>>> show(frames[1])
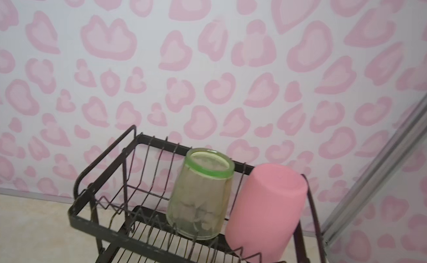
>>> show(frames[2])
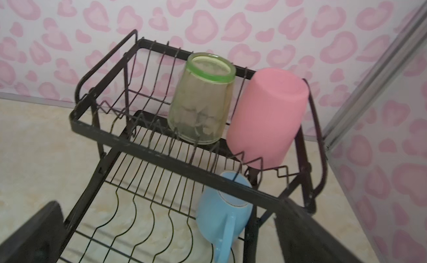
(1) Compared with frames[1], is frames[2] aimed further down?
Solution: Yes.
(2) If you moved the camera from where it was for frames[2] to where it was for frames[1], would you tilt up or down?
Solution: Up.
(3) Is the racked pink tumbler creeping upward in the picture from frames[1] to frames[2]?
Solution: Yes.
